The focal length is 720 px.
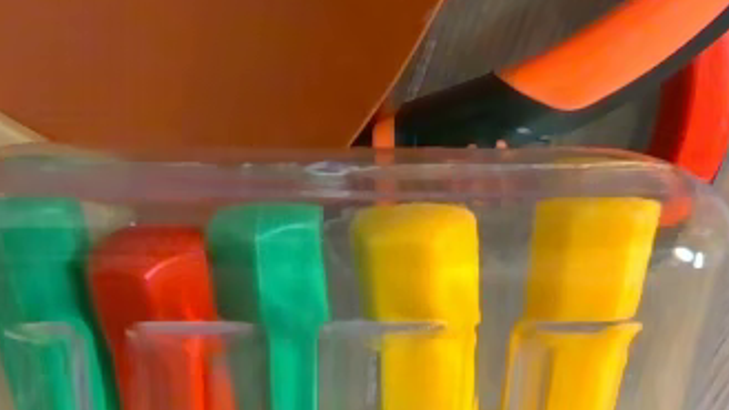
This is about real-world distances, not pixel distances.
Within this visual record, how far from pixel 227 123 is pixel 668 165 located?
0.250ft

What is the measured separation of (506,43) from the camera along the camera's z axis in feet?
0.45

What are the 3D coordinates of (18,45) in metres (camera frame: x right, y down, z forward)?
(-0.056, -0.026, 0.115)

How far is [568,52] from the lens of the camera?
4.27 inches

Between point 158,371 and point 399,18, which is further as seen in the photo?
point 399,18

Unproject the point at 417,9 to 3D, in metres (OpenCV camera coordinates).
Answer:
(0.007, -0.026, 0.097)

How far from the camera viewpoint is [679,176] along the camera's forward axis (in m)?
0.13

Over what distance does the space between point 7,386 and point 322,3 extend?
6.6 centimetres

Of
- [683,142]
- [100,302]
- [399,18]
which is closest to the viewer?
[100,302]

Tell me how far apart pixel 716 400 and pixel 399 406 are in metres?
0.13

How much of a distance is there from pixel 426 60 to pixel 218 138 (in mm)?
47

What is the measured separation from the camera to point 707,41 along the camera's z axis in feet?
0.35

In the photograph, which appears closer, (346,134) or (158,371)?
(158,371)

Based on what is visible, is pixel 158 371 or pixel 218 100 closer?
pixel 158 371

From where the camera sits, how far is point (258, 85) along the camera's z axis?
0.11m

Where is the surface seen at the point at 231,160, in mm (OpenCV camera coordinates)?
(-20, -7, 110)

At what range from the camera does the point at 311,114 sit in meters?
0.10

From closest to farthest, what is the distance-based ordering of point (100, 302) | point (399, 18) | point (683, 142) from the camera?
point (100, 302), point (399, 18), point (683, 142)

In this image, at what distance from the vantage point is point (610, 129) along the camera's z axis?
0.14 meters

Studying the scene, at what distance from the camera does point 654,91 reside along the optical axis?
0.14 metres

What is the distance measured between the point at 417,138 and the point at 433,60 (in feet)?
0.10

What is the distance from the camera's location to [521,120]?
110mm
